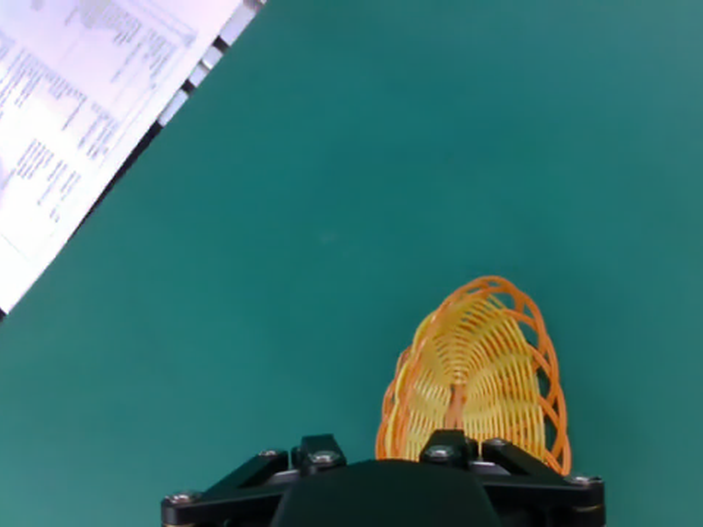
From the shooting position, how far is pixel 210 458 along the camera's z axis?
0.465m

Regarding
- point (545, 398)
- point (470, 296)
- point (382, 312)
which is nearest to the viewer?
point (470, 296)

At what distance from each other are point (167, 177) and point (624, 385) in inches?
13.88

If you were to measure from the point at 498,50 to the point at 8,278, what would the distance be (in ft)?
1.331

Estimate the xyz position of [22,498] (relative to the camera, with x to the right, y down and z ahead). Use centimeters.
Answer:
(-24.0, 17.2, 49.7)

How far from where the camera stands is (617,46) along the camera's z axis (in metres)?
0.430

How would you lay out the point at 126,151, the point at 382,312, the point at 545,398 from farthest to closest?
the point at 126,151, the point at 382,312, the point at 545,398

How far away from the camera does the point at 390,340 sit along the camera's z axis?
1.456 feet

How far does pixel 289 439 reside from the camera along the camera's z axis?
0.452 m

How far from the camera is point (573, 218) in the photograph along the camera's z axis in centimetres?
42.3

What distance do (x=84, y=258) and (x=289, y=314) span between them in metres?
0.170

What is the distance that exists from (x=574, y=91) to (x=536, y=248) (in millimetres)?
108

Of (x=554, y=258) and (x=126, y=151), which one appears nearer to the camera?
(x=554, y=258)

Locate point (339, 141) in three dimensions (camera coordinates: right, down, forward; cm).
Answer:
(-0.9, -8.7, 47.3)

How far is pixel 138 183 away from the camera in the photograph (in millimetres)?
511

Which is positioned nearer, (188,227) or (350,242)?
(350,242)

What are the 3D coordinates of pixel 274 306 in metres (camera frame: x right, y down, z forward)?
(-0.054, 0.030, 0.469)

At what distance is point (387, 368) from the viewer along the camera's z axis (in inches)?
17.39

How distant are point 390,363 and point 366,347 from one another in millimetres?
19

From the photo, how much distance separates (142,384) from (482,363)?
0.807 feet

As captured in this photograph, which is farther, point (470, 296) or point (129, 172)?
point (129, 172)

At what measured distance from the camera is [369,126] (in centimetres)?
46.9

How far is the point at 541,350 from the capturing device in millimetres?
412
